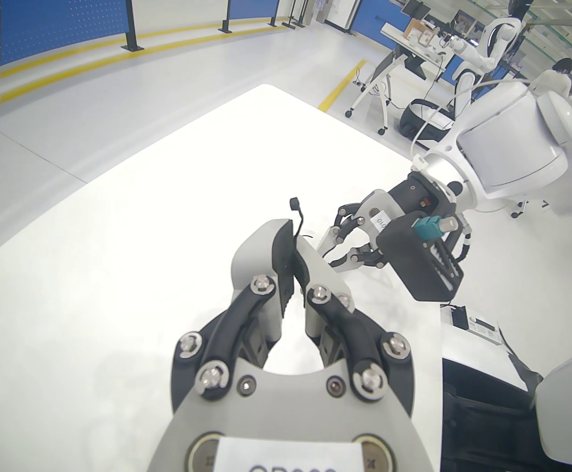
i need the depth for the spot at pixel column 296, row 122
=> 56.6 cm.
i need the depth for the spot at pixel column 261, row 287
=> 8.8 cm.
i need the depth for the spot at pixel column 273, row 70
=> 229.0 cm.
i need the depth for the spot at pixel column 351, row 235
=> 40.0 cm.
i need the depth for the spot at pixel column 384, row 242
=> 16.3 cm.
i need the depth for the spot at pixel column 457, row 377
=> 61.7 cm.
